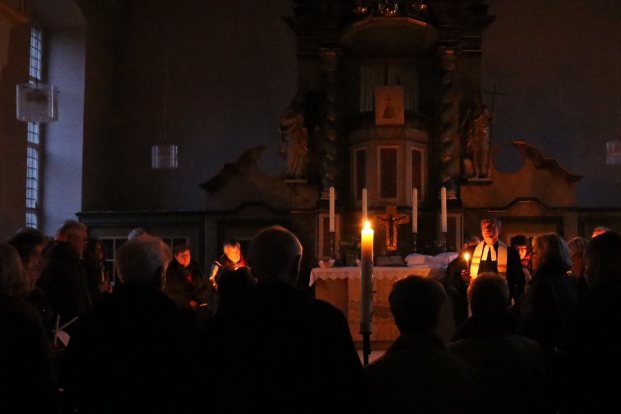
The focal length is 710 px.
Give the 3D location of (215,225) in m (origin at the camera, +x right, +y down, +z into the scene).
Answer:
(-1.61, 0.32, 12.35)

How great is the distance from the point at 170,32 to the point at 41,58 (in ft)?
8.44

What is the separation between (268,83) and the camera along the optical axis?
1451cm

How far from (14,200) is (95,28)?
548 cm

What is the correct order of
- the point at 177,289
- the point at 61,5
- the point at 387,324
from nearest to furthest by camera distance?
the point at 177,289 < the point at 387,324 < the point at 61,5

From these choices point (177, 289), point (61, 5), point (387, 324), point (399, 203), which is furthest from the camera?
point (61, 5)

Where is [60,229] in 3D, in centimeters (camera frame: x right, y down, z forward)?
(-152, 14, 448)

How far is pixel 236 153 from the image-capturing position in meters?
14.5

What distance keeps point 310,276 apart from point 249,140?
17.1 feet

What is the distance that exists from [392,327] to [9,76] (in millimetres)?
5980

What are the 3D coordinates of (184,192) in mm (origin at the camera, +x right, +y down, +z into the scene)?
(-2516, -275, 14558)

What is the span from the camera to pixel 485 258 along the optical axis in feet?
21.4

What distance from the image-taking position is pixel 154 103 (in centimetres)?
1474

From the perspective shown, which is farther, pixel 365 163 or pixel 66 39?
pixel 66 39

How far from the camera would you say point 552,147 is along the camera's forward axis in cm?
1379

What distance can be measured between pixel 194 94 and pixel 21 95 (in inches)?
224

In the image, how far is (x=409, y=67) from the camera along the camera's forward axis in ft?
39.9

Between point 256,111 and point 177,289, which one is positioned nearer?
point 177,289

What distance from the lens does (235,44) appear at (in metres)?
14.7

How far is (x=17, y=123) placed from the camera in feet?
34.5

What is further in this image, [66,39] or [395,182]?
[66,39]

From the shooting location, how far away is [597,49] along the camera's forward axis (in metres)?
13.9

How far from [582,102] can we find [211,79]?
24.4 feet
